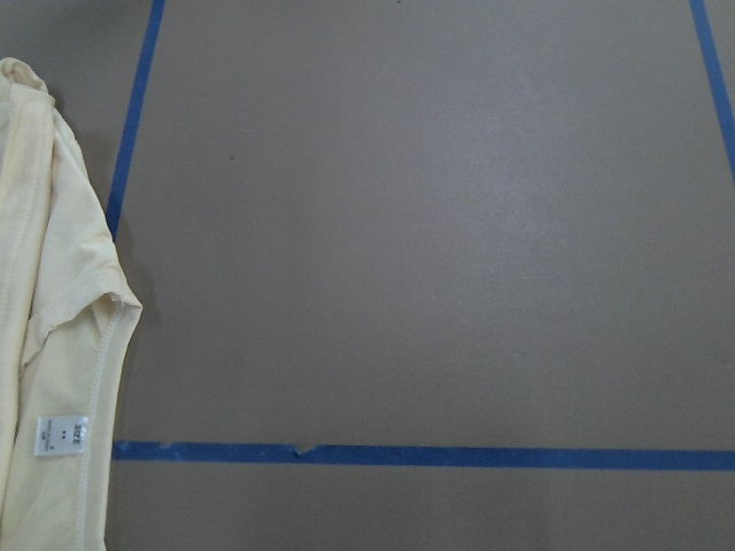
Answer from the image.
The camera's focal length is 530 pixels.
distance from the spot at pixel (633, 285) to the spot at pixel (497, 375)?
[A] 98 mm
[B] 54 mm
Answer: A
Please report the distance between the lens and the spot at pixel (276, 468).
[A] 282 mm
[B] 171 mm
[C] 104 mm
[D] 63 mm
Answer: A
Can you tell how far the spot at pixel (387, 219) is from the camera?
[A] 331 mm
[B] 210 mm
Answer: A
